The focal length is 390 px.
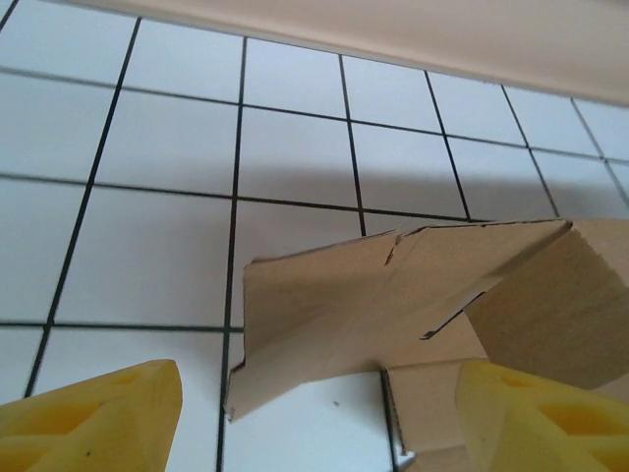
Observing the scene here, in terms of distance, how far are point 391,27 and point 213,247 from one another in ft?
1.076

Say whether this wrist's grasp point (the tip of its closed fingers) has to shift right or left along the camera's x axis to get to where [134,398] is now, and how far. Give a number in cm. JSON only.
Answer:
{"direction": "left", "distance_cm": 3.5}

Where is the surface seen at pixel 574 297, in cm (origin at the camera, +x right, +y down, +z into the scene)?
(8.9, 2.0, 13.1)

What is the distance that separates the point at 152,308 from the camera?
237mm

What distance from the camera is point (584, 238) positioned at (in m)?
0.124

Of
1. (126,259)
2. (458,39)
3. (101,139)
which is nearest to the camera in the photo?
(126,259)

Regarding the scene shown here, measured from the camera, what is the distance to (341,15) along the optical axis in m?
0.415

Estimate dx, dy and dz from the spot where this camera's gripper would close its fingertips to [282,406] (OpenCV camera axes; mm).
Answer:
(-19, 64, 132)

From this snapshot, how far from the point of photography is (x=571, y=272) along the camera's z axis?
0.130 metres

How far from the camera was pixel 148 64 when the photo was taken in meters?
0.339

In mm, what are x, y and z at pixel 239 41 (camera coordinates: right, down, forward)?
(-73, -195, 383)

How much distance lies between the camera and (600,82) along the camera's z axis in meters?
0.496

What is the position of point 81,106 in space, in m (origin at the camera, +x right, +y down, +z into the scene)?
(-0.180, -0.102, 0.299)

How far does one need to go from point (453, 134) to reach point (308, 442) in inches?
12.31

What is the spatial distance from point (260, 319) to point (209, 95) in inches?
10.94

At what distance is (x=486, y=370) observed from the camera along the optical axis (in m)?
0.084

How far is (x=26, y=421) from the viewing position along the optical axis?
0.065 metres

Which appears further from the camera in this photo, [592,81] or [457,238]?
[592,81]

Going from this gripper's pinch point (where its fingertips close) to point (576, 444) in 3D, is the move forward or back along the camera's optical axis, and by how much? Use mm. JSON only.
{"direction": "back", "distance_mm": 35}

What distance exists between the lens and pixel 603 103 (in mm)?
490

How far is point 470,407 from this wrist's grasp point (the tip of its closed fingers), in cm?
3.5

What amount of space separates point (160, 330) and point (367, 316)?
0.141m

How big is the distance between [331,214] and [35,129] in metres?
0.226

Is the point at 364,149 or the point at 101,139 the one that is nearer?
the point at 101,139

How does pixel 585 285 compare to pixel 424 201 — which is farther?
pixel 424 201

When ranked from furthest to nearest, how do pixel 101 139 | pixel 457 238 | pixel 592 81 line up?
pixel 592 81, pixel 101 139, pixel 457 238

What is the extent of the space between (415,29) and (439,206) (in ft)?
0.749
